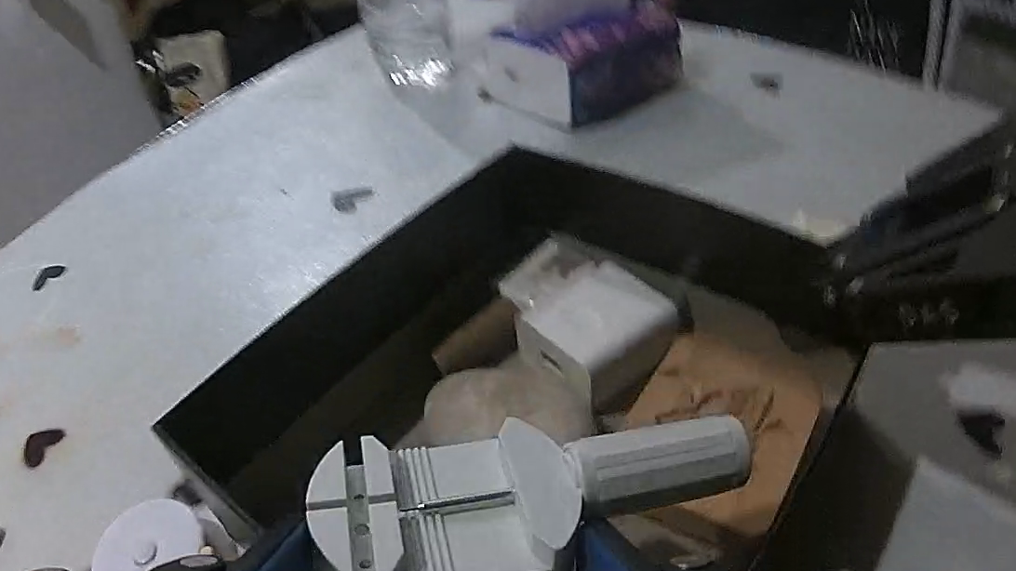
Measure the width of the white handle from the image. (in centimeters) -> 1.7
